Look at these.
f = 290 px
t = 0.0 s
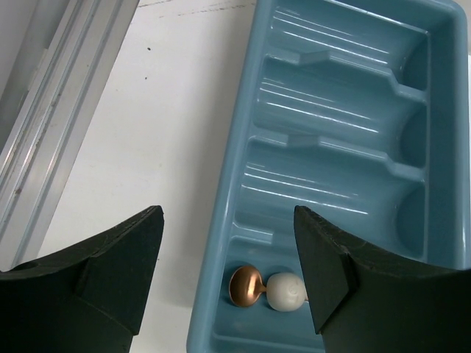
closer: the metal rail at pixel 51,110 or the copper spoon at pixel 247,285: The copper spoon.
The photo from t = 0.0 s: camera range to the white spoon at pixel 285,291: 33 centimeters.
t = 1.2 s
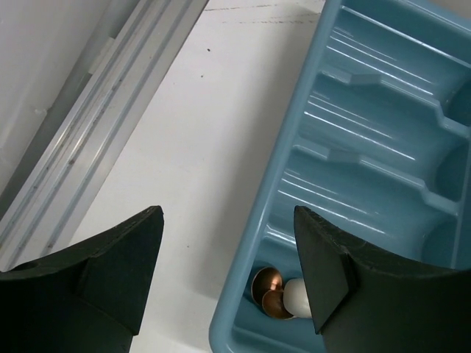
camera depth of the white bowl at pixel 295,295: 34 centimeters.
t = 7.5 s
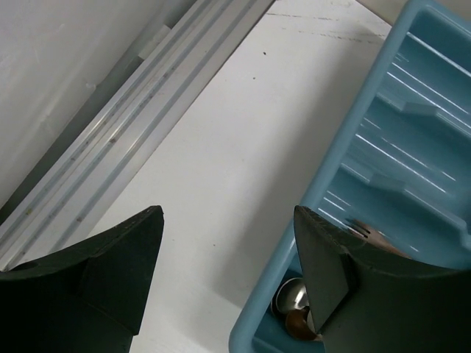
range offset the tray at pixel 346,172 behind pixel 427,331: 31 centimeters.
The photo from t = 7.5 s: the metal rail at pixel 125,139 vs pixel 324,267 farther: The metal rail at pixel 125,139.
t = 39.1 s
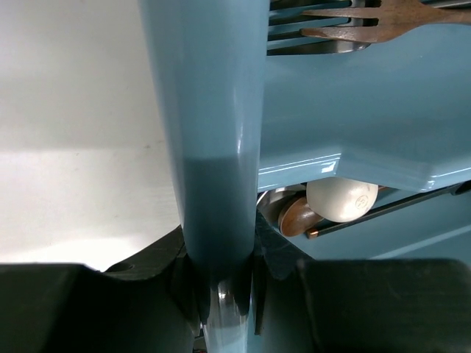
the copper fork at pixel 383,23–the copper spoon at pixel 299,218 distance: 12 centimeters.
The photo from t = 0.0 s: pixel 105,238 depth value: 10 centimeters.
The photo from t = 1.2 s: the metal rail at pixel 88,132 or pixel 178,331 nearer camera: Pixel 178,331.
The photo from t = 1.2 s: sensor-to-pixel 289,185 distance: 39 centimeters.
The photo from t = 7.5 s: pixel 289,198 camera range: 39 centimeters.
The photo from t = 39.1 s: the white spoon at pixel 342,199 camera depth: 18 centimeters.
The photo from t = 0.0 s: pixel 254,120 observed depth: 40 centimeters.
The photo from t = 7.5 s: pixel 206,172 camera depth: 38 centimeters.
